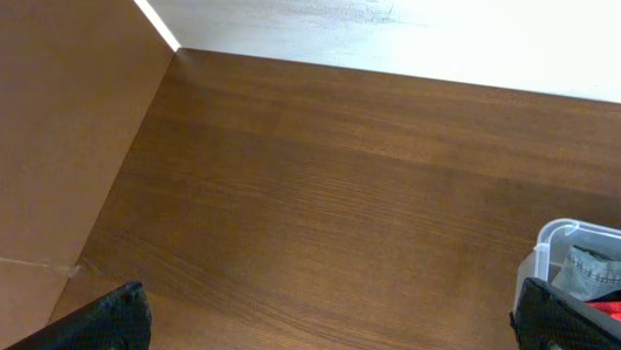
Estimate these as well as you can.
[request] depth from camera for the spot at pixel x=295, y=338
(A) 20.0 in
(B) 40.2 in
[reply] A
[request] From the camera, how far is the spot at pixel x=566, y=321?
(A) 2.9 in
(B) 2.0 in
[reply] A
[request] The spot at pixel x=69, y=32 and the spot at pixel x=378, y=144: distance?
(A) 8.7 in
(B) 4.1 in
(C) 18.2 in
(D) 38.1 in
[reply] C
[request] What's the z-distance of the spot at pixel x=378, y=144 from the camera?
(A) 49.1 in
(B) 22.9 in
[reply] B
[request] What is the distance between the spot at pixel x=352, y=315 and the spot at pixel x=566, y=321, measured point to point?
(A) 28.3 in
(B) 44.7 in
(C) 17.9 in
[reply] C
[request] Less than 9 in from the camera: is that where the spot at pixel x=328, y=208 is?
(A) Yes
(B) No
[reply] B
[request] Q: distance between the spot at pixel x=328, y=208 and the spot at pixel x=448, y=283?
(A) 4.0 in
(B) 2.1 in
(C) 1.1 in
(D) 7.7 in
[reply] D
